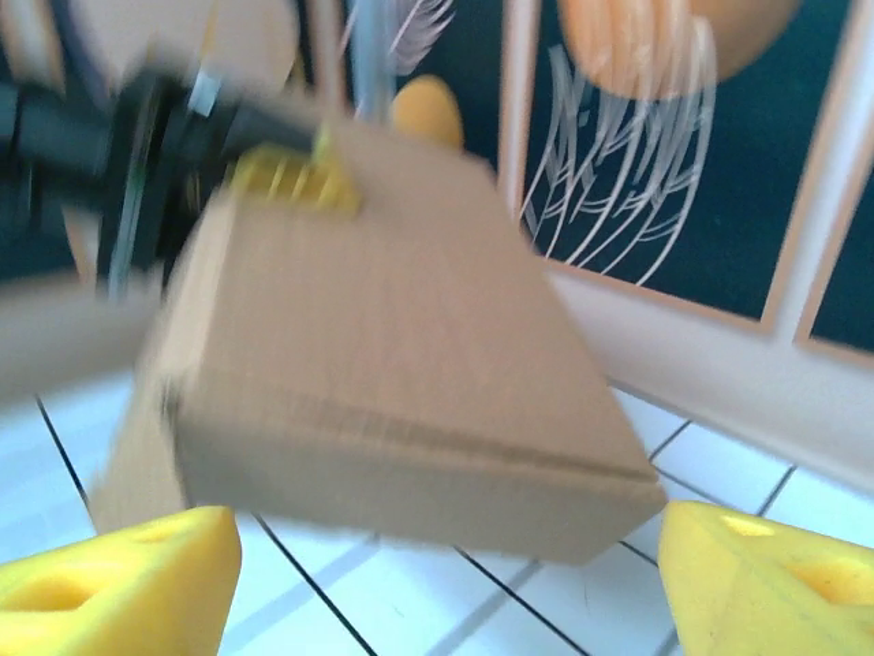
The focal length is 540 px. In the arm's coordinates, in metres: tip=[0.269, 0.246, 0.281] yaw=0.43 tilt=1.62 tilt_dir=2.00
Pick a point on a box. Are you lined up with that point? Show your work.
Box: pixel (398, 371)
Spot straight below the gripper: below the picture
Error right in the picture ≈ -0.016 m
Error up in the picture ≈ 0.076 m
Picture right, in the arm's axes = (cos(yaw), sin(yaw)) = (cos(0.43), sin(0.43)) = (0.909, 0.417)
Picture up, in the arm's axes = (-sin(yaw), cos(yaw)) = (-0.417, 0.909)
Move = error right × picture right + error up × picture up = -0.016 × (0.909, 0.417) + 0.076 × (-0.417, 0.909) = (-0.046, 0.062) m
Goal = tip + move = (0.269, 0.246) + (-0.046, 0.062) = (0.223, 0.308) m
Length of the move = √((-0.046)² + 0.062²) = 0.077 m
Lined up (within 0.02 m)? 0.077 ≥ 0.02, so no
